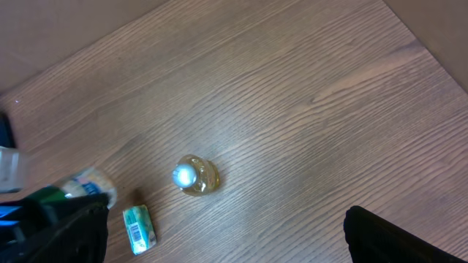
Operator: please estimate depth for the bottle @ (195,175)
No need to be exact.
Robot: 37 cm.
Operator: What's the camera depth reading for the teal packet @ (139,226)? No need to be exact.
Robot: 40 cm.
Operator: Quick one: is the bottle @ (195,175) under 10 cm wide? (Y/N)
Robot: Y.
